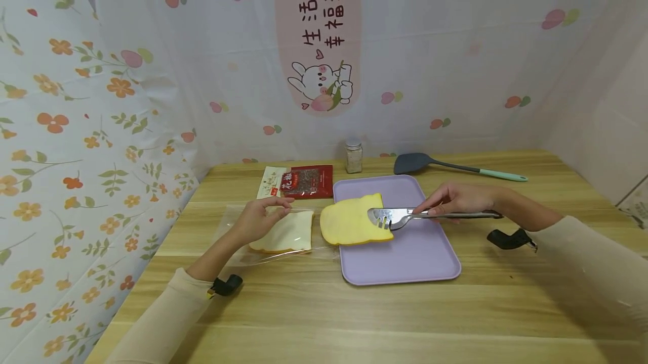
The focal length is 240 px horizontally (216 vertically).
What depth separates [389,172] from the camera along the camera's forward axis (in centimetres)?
66.8

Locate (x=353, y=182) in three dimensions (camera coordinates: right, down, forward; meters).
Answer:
(0.089, -0.001, 0.628)

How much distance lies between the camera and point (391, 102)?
58.0cm

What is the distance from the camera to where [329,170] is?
0.688m

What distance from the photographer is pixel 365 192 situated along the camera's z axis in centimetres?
59.5

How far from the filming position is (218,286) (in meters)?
0.414

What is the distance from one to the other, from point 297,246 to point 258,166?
0.355 meters

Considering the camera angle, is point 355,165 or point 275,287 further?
point 355,165

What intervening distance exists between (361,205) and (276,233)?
19.6 cm

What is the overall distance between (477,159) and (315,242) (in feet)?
1.646

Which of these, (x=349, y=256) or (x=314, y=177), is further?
(x=314, y=177)

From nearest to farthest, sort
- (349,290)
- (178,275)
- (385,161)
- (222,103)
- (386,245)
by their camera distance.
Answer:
(178,275) < (349,290) < (386,245) < (222,103) < (385,161)

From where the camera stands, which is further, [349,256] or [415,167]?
[415,167]

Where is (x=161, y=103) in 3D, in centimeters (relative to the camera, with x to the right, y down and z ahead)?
(-34.3, -18.9, 51.1)

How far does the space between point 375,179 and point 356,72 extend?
0.290 m

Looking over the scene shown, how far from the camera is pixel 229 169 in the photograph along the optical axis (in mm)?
748

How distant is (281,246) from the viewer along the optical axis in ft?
1.635

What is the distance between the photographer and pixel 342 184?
0.625 m

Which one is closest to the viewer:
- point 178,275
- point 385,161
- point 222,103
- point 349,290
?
point 178,275

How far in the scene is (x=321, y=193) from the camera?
0.624 metres

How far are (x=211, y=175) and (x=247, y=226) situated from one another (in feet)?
1.263

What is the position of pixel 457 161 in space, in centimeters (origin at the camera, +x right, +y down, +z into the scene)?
(37.3, -6.4, 64.7)

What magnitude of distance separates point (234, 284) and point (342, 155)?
1.534 ft
